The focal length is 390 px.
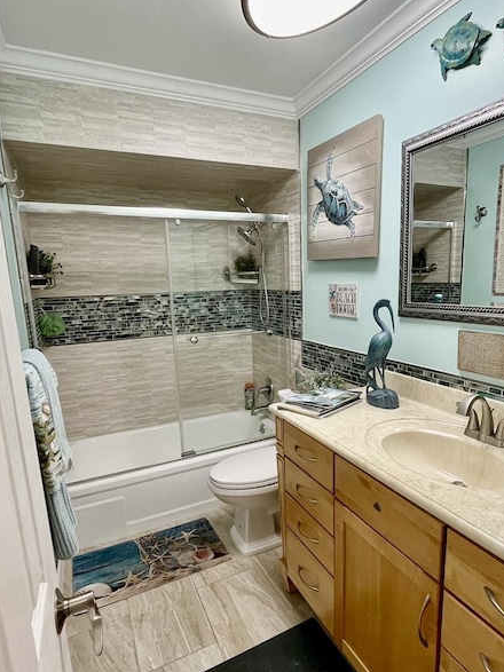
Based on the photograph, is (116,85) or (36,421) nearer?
(36,421)

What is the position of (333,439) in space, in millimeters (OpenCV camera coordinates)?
(283, 353, 1296)

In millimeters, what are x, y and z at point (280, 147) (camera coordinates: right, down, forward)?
(177, -1092, 2355)

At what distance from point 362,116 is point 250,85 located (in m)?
0.67

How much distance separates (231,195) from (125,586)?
8.68ft

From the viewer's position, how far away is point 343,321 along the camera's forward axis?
2.11m

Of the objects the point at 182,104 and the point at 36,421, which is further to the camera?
the point at 182,104

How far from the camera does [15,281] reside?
1936 mm

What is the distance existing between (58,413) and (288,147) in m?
1.89

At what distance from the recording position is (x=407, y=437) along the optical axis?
4.50 feet

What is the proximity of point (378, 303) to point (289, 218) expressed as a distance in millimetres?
1041

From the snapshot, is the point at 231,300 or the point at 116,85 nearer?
the point at 116,85

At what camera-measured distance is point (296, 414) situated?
1.55 meters

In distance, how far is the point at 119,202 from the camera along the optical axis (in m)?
2.88

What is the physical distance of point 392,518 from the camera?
1.02 m

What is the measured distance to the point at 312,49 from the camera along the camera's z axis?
181cm

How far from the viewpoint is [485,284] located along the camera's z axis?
1.33m

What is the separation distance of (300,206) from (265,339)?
1.05 meters

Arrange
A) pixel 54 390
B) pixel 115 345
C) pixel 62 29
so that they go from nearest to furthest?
pixel 54 390 → pixel 62 29 → pixel 115 345

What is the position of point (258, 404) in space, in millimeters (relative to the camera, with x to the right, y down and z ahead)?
(65, 557, 3101)

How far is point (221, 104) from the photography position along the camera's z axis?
2.23 meters

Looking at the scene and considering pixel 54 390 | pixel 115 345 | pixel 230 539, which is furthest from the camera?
pixel 115 345

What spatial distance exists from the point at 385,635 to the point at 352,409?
774mm
